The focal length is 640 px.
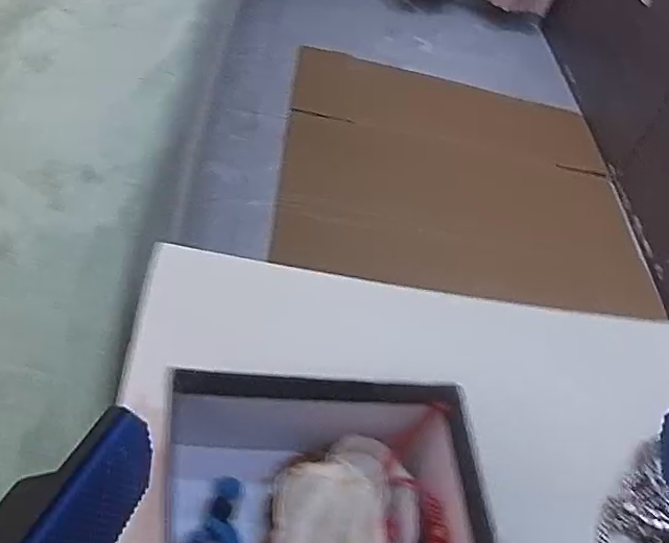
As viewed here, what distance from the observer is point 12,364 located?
0.26 m

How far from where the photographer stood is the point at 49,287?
0.29 metres

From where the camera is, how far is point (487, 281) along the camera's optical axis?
1.01 m

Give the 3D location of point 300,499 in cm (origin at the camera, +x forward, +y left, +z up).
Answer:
(22.3, 1.4, -8.3)

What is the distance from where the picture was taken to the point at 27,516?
0.08 metres

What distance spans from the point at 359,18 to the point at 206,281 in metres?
1.35

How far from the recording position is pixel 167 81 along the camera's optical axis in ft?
1.43

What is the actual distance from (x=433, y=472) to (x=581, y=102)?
1.42m

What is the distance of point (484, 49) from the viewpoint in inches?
61.02

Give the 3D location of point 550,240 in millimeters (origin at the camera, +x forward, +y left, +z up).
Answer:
(1111, -388, 54)

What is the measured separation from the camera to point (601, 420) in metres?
0.31

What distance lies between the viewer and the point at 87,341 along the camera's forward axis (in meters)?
0.28

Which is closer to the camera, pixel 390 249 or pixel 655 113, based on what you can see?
pixel 390 249

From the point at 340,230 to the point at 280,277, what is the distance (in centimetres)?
68.8

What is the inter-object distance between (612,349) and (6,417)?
12.44 inches

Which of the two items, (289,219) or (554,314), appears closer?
(554,314)

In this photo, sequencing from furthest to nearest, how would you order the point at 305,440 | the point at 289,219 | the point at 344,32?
the point at 344,32
the point at 289,219
the point at 305,440

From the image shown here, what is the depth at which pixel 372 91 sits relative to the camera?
1.29 m

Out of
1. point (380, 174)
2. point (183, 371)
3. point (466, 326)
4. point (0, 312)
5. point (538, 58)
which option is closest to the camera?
point (183, 371)

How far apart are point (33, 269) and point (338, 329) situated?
0.509 feet

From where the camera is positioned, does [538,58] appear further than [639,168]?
Yes

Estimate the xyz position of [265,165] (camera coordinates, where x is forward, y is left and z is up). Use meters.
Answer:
(1.074, 0.118, 0.178)

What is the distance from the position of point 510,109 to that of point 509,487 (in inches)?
48.34
